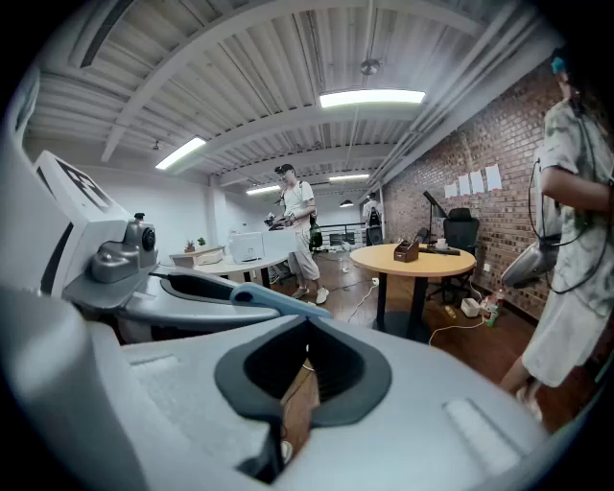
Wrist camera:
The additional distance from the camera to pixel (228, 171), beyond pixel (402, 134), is 1.39 m.
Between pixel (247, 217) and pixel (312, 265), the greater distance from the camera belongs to pixel (247, 217).
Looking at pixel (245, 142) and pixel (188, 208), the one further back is pixel (188, 208).
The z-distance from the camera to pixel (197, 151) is 2.26 m.
